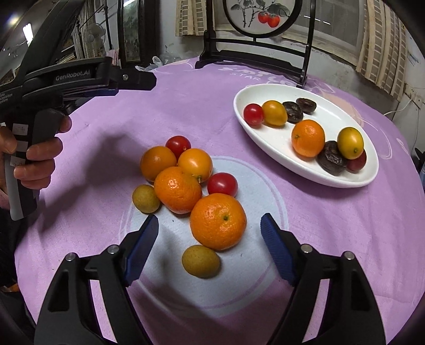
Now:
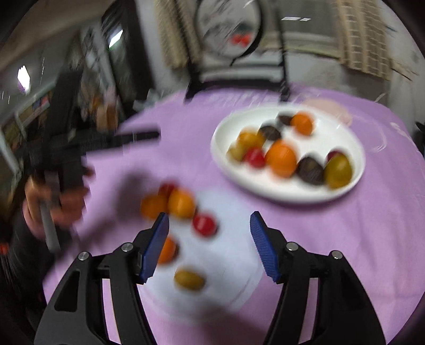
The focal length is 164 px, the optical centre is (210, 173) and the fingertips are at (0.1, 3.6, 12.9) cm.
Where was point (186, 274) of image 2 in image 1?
[197, 254]
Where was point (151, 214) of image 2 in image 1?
[154, 172]
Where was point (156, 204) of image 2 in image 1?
[163, 160]
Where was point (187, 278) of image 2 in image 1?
[199, 258]
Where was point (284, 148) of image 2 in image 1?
[315, 124]
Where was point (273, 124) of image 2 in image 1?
[296, 103]
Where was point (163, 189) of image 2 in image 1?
[173, 145]
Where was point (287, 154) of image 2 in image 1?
[318, 131]
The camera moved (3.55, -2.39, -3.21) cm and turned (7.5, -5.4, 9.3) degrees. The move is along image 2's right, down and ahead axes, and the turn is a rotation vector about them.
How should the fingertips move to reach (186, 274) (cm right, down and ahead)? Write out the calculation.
Same point in image 1: (197, 254)
Lens distortion: too large to triangulate
Depth ≈ 12.9 cm
Right of the camera ≈ -2.2 cm
Down from the camera ≈ 9.3 cm
Offset = (right, down, depth) − fingertips = (-2.2, 9.3, 12.9) − (0.1, 3.6, 12.9) = (-2.3, 5.7, 0.0) cm
Would closing now pinch that exact spot? no
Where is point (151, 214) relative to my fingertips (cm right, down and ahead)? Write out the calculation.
Same point in image 1: (154, 172)
Lens distortion: too large to triangulate
Depth ≈ 18.7 cm
Right of the camera ≈ -7.2 cm
Down from the camera ≈ 5.0 cm
Offset = (right, down, depth) − fingertips = (-7.2, 5.0, 18.7) − (0.1, 3.6, 12.9) = (-7.3, 1.4, 5.8) cm
Would closing now pinch that exact spot? no
